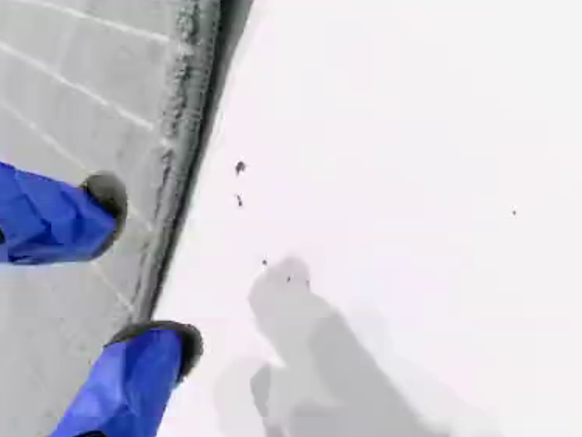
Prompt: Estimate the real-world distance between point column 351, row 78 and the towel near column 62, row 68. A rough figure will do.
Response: 172 millimeters.

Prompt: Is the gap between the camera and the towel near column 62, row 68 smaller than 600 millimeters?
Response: Yes.

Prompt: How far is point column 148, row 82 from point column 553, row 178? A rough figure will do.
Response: 131 millimeters.

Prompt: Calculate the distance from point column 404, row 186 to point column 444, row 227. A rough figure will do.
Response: 12 millimeters.

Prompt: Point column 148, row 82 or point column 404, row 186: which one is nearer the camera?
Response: Point column 404, row 186.

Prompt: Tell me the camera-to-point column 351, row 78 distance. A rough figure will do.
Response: 143 millimeters.

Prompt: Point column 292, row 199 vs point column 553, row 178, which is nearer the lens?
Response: Point column 553, row 178.

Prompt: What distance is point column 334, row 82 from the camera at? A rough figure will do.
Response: 147 millimeters.

